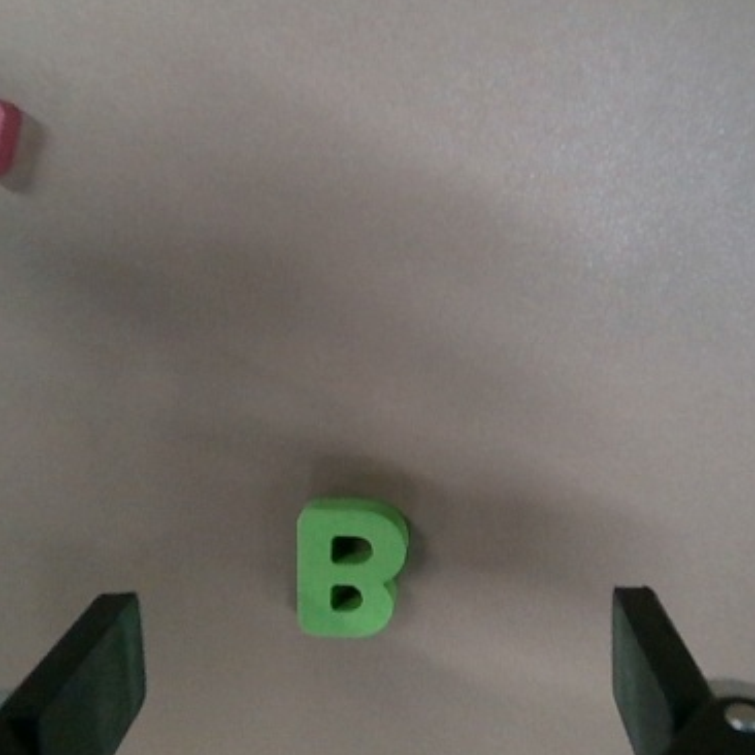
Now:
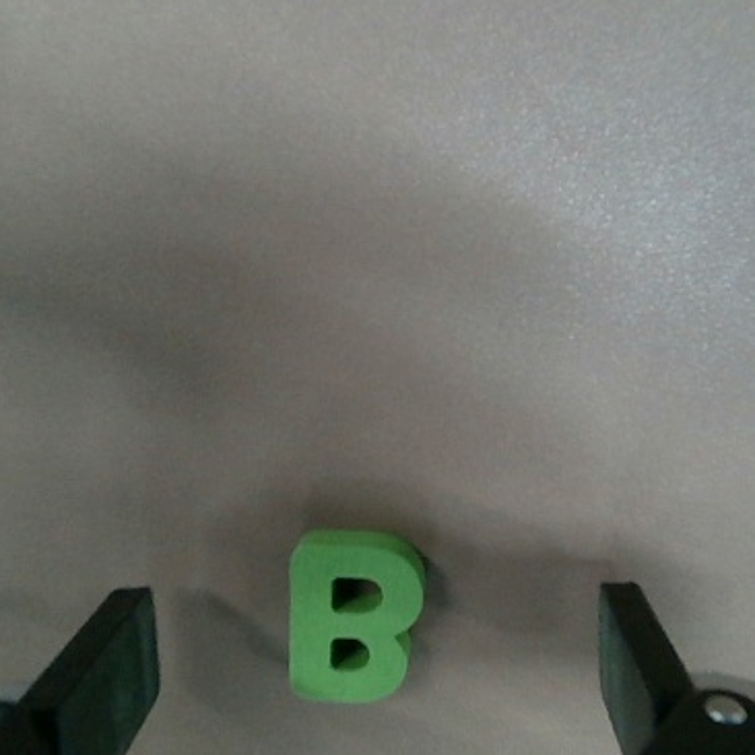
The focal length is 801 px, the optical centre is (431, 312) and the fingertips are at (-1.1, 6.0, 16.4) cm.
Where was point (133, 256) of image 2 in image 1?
[167, 270]
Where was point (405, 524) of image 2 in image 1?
[396, 483]
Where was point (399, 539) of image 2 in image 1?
[386, 505]
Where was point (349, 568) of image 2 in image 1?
[345, 528]
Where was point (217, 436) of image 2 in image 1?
[237, 412]
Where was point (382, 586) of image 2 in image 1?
[372, 543]
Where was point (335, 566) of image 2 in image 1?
[333, 526]
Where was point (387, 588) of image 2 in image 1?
[376, 544]
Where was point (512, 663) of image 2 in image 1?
[482, 602]
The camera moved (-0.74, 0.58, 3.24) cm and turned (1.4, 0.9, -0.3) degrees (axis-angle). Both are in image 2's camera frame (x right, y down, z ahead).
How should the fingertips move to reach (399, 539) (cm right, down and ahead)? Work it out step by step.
Match in image 1: (386, 505)
Lens distortion: small
Corrected for the turn = (386, 505) rotated by (-1.4, -0.9, 0.3) degrees = (372, 526)
Disparity in x = 372 − 399 = -27 px
Pixels from centre = 372 − 431 = -59 px
Depth = (focal length × move right − pixels from centre × move ahead) ÷ disparity = (801 × (-0.74) − (-59) × 3.24) ÷ (-27) = (-592.74 − (-191.16)) ÷ (-27) = -401.58 ÷ (-27) = 14.9 cm
Right of the camera = (x − centre x) × depth ÷ focal length = (399 − 431) × 14.9 ÷ 801 = -0.6 cm
Down from the camera = (y − centre y) × depth ÷ focal length = (539 − 312) × 14.9 ÷ 801 = 4.2 cm
Offset = (right, down, depth) − fingertips = (-0.6, 4.2, 14.9) − (-1.1, 6.0, 16.4) = (0.5, -1.8, -1.5) cm
Between the fingers? no
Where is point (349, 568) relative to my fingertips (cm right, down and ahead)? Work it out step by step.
Match in image 1: (345, 528)
Lens distortion: small
Corrected for the turn = (345, 528) rotated by (-1.4, -0.9, 0.3) degrees = (330, 549)
Disparity in x = 330 − 349 = -19 px
Pixels from centre = 330 − 431 = -101 px
Depth = (focal length × move right − pixels from centre × move ahead) ÷ disparity = (801 × (-0.74) − (-101) × 3.24) ÷ (-19) = (-592.74 − (-327.24)) ÷ (-19) = -265.5 ÷ (-19) = 14.0 cm
Right of the camera = (x − centre x) × depth ÷ focal length = (349 − 431) × 14.0 ÷ 801 = -1.4 cm
Down from the camera = (y − centre y) × depth ÷ focal length = (568 − 312) × 14.0 ÷ 801 = 4.5 cm
Offset = (right, down, depth) − fingertips = (-1.4, 4.5, 14.0) − (-1.1, 6.0, 16.4) = (-0.3, -1.5, -2.4) cm
Between the fingers? maybe
